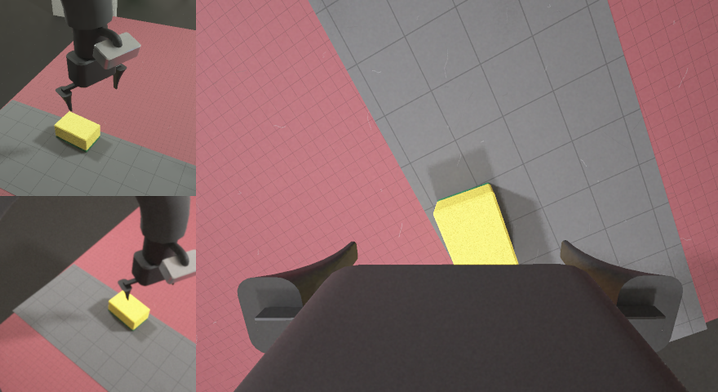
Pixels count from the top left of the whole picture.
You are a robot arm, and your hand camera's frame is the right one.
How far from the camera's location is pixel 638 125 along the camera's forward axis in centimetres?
25.0

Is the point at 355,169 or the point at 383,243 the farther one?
the point at 383,243

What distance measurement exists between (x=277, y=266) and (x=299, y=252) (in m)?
0.03

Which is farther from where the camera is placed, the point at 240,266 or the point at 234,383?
the point at 234,383

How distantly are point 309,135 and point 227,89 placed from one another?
0.273 ft

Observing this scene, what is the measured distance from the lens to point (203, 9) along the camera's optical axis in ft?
0.77

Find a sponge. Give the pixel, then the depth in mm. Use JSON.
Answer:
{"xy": [474, 228], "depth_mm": 238}

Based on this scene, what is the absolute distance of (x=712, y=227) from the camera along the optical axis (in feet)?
0.90

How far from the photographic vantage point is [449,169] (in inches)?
10.44

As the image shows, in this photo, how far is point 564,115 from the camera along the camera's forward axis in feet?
0.82

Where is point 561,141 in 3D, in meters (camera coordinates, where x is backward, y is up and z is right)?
(-0.255, 0.053, 0.100)

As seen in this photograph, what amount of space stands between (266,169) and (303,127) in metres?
0.06

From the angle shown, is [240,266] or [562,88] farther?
[240,266]

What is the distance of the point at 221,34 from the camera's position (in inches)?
9.40

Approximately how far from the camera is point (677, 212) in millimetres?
272

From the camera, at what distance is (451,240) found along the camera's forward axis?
0.792 ft

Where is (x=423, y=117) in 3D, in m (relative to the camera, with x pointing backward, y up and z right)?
(-0.252, 0.075, -0.031)

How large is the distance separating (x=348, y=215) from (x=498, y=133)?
178mm
